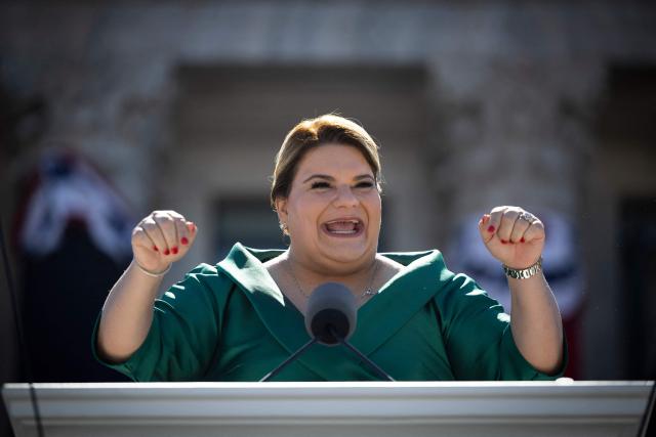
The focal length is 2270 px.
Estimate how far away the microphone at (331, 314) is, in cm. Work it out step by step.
Opposite edges: (331, 282), (331, 345)
Actual size parallel to the image plane ≈ 11.4 cm
Size in pixels = 345 - 282 = 63 px
Depth = focal length * actual size / size in pixels = 2270 * 11.4 / 63 = 410.8 cm
